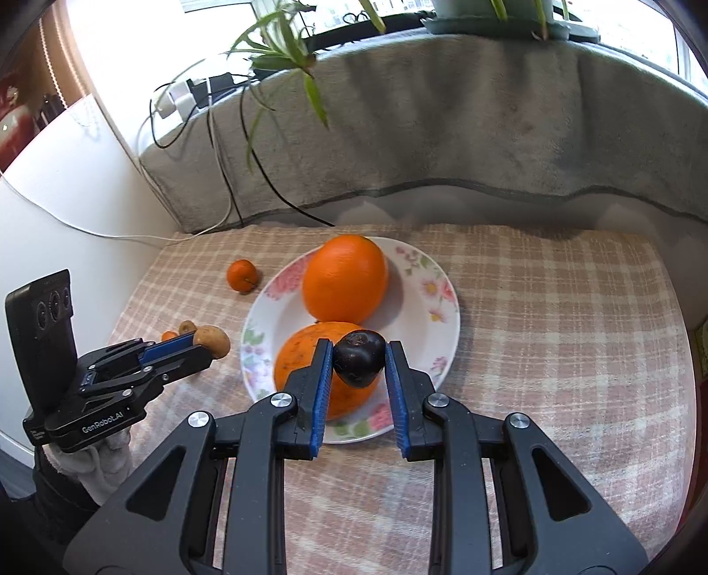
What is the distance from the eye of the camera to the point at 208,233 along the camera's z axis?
1.550ft

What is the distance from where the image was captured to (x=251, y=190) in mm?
357

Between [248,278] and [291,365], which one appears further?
[248,278]

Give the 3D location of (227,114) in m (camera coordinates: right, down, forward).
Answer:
(-0.155, -0.199, 0.259)

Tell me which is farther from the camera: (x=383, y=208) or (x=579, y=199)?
(x=383, y=208)

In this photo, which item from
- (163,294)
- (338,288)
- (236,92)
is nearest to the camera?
(338,288)

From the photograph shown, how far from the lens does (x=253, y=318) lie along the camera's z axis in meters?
0.23

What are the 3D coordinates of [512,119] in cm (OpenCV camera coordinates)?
(12.8, -13.1, 16.8)

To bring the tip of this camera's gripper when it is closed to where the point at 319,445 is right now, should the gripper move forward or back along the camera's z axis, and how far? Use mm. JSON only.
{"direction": "back", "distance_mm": 59}

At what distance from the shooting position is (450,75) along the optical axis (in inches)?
6.73

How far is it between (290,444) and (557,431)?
179 millimetres

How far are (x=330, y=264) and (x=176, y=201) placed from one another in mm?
427

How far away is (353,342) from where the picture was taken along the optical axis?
11.9cm

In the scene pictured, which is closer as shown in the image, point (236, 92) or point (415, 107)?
point (415, 107)

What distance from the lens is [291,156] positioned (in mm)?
293

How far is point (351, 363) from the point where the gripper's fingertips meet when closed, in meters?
0.01

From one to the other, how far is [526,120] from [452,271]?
6.08 inches

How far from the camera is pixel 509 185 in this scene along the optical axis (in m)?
0.20

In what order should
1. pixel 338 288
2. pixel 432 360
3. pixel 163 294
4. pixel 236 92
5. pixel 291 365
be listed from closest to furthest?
pixel 291 365
pixel 432 360
pixel 338 288
pixel 236 92
pixel 163 294

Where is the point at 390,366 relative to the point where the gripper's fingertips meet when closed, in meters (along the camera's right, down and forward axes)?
(0.012, -0.003, -0.029)

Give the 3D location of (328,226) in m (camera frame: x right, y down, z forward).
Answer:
(-0.036, -0.069, 0.350)

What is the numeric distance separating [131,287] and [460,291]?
1.856ft

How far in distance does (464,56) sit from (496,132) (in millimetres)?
72

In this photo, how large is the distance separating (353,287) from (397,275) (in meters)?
0.06

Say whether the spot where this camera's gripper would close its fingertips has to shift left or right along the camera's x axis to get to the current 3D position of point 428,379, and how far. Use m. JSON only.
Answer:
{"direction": "right", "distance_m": 0.026}

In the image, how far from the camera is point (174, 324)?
31.4cm

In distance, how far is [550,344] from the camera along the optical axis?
0.554 feet
